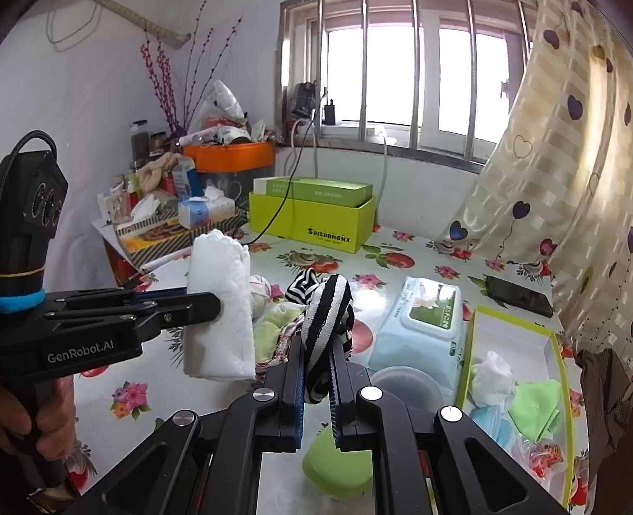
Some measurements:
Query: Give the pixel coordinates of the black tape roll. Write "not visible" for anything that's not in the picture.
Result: not visible
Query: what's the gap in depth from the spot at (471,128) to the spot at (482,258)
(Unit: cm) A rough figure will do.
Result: 7
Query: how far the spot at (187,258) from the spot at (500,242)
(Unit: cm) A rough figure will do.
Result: 69
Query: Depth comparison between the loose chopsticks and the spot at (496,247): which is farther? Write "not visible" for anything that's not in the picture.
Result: not visible
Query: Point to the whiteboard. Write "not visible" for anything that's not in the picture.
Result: not visible
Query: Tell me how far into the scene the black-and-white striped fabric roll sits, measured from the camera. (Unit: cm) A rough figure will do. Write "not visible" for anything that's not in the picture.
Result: 11
